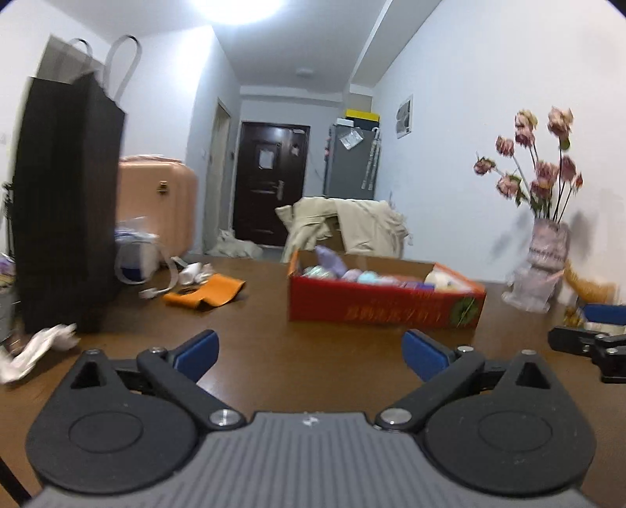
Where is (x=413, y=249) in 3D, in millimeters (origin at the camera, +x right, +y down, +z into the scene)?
(726, -84, 2019)

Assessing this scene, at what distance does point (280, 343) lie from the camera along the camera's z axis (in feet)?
1.174

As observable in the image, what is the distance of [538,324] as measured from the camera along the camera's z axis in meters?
0.473

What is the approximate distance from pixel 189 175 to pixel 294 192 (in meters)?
4.328

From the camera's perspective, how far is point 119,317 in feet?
1.138

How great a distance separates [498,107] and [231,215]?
439.8cm

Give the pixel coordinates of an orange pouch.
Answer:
(205, 293)

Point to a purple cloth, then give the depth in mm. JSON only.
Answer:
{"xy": [331, 260], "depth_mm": 568}

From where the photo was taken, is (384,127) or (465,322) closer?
(465,322)

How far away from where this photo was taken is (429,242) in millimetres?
1765

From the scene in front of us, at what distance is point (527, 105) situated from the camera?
2.621ft

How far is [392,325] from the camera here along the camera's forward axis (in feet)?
1.445

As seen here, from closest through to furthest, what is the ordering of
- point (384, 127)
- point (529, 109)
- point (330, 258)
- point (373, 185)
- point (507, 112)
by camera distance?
point (330, 258)
point (529, 109)
point (507, 112)
point (384, 127)
point (373, 185)

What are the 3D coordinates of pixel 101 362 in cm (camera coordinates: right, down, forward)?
(-6.9, 3.3, 7.3)

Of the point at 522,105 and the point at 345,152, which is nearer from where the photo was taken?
the point at 522,105

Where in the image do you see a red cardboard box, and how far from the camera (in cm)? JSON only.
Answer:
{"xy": [385, 311], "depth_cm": 42.9}

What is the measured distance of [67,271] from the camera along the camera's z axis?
0.258 metres

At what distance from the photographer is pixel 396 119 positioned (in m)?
2.431

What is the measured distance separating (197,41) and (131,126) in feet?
3.772

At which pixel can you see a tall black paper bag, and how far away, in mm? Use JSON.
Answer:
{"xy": [67, 203], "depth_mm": 242}

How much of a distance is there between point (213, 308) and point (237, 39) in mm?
3494

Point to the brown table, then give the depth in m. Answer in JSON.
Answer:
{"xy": [274, 352], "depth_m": 0.335}
